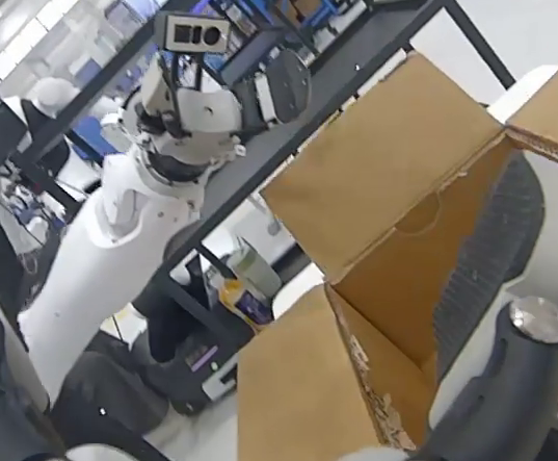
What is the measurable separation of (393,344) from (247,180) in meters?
0.47

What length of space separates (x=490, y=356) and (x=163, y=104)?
379 mm

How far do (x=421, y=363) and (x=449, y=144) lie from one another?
23.3 cm

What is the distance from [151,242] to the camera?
53.6 cm

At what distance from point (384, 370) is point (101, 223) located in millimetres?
309

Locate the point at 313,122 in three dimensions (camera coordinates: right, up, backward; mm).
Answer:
(59, 181, -887)

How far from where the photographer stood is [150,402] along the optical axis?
4.914 feet

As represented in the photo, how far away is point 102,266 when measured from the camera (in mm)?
540

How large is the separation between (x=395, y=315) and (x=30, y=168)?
0.67 meters

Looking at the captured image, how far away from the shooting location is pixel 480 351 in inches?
3.25

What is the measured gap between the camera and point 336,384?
41.5 centimetres

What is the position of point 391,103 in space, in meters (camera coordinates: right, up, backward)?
(0.117, 0.126, -0.520)

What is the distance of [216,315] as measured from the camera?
1.10m

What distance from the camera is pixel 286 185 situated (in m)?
0.56

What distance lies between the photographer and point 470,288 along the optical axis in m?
0.10

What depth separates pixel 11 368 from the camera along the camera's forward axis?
0.270ft

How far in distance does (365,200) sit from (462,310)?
438mm

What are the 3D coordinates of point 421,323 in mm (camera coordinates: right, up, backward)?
(148, -99, -564)
